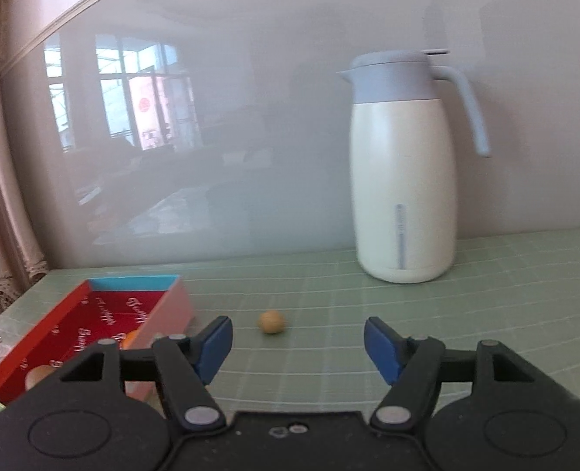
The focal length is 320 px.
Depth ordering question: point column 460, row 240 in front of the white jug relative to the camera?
No.
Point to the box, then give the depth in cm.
column 89, row 333, 36.4 cm
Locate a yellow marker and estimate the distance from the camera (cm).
Yellow marker not visible.
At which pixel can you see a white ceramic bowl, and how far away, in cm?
No white ceramic bowl visible.
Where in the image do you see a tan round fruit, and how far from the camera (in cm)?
column 271, row 321, 32.2 cm
